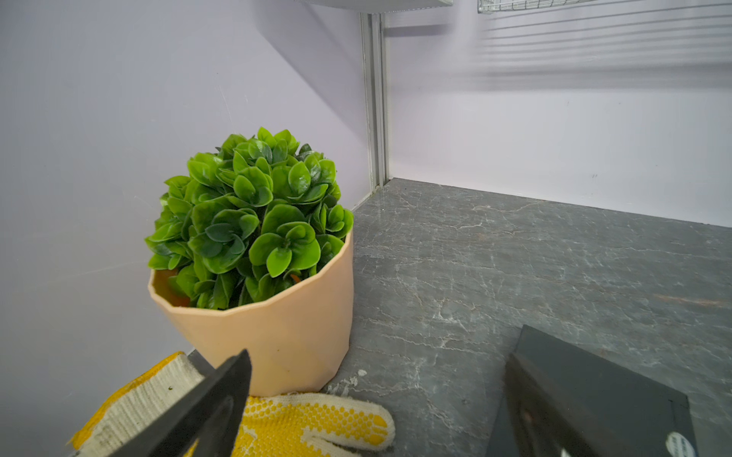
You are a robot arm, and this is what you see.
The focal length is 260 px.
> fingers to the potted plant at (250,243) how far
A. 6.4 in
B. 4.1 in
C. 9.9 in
B
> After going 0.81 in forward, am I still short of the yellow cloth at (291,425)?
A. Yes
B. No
A
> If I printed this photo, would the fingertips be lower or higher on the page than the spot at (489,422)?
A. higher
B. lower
A
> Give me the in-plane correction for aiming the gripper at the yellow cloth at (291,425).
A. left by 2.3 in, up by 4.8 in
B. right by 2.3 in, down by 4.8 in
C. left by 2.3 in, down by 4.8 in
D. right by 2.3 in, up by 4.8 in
C
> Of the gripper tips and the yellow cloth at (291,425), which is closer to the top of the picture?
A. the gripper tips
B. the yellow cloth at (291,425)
A
